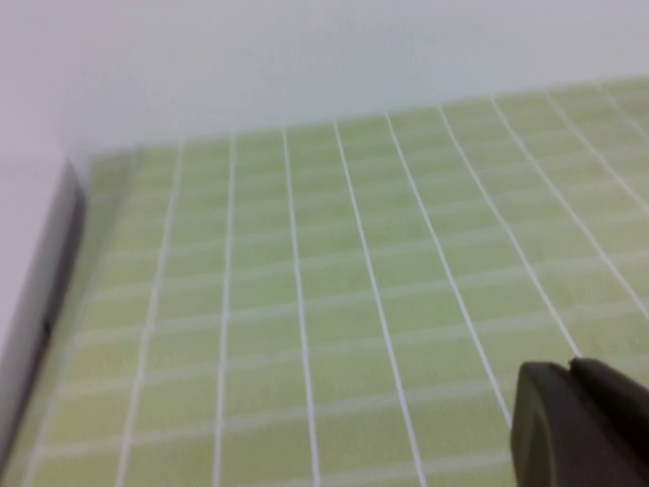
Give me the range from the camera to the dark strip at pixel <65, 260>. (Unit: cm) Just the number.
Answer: 58.4
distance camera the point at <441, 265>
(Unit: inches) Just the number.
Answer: 17.1
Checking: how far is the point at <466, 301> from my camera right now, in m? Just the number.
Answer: 0.402
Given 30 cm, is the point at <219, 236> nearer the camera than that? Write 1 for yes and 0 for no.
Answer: 0
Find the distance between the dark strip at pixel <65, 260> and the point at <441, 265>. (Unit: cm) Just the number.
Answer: 35.9
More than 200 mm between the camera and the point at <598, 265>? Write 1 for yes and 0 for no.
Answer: 1
